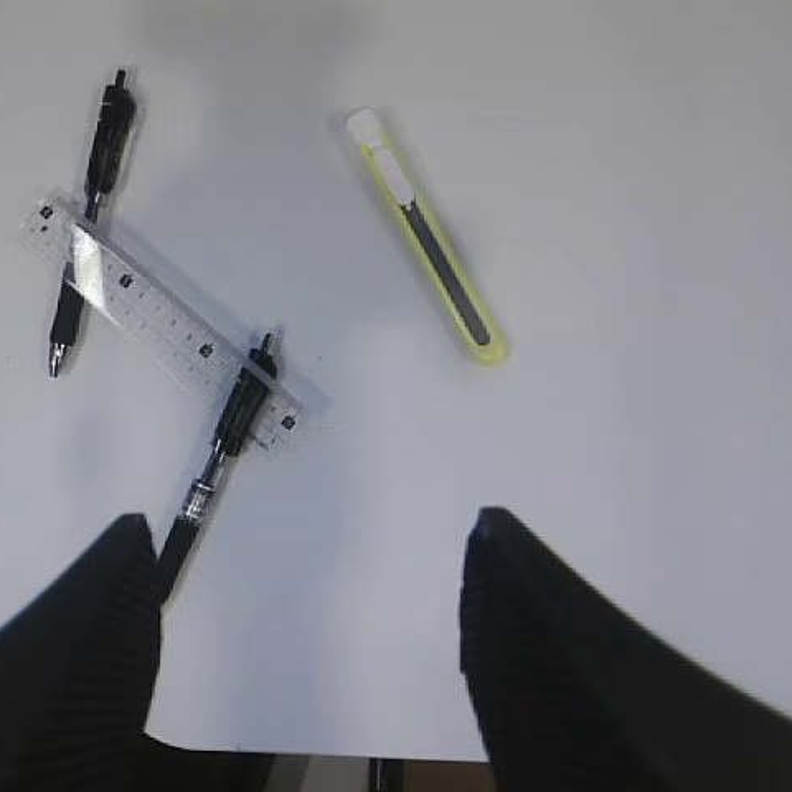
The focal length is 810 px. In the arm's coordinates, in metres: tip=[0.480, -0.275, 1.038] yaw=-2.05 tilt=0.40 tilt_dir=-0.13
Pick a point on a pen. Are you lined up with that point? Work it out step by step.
Pen: pixel (119, 106)
Spot straight below the gripper: (373, 393)
Offset right in the picture: about -0.117 m
Offset up in the picture: about 0.133 m
Picture right, in the arm's axes = (cos(yaw), sin(yaw)) = (cos(-2.05), sin(-2.05)) = (-0.461, -0.887)
Picture up, in the arm's axes = (-sin(yaw), cos(yaw)) = (0.887, -0.461)
Move = offset right * picture right + offset up * picture up = -0.117 * (-0.461, -0.887) + 0.133 * (0.887, -0.461) = (0.172, 0.042) m
New position = tip + move = (0.480, -0.275) + (0.172, 0.042) = (0.652, -0.233) m
Distance to move = sqrt(0.172^2 + 0.042^2) = 0.177 m
Lined up (within 0.02 m)? 0.177 >= 0.02, so no
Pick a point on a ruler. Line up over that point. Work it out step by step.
Ruler: pixel (113, 276)
Spot straight below the gripper: (373, 393)
Offset right in the picture: about -0.119 m
Offset up in the picture: about 0.054 m
Picture right, in the arm's axes = (cos(yaw), sin(yaw)) = (cos(-2.05), sin(-2.05)) = (-0.461, -0.887)
Picture up, in the arm's axes = (-sin(yaw), cos(yaw)) = (0.887, -0.461)
Move = offset right * picture right + offset up * picture up = -0.119 * (-0.461, -0.887) + 0.054 * (0.887, -0.461) = (0.103, 0.081) m
New position = tip + move = (0.480, -0.275) + (0.103, 0.081) = (0.583, -0.194) m
Distance to move = sqrt(0.103^2 + 0.081^2) = 0.131 m
Already lined up (within 0.02 m)? 0.131 >= 0.02, so no
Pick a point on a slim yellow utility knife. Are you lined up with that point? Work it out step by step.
Slim yellow utility knife: pixel (410, 205)
Spot straight below the gripper: (373, 393)
Offset right in the picture: about 0.016 m
Offset up in the picture: about 0.084 m
Picture right, in the arm's axes = (cos(yaw), sin(yaw)) = (cos(-2.05), sin(-2.05)) = (-0.461, -0.887)
Picture up, in the arm's axes = (-sin(yaw), cos(yaw)) = (0.887, -0.461)
Move = offset right * picture right + offset up * picture up = 0.016 * (-0.461, -0.887) + 0.084 * (0.887, -0.461) = (0.067, -0.053) m
New position = tip + move = (0.480, -0.275) + (0.067, -0.053) = (0.547, -0.328) m
Distance to move = sqrt(0.067^2 + (-0.053)^2) = 0.085 m
Lined up (within 0.02 m)? 0.085 >= 0.02, so no
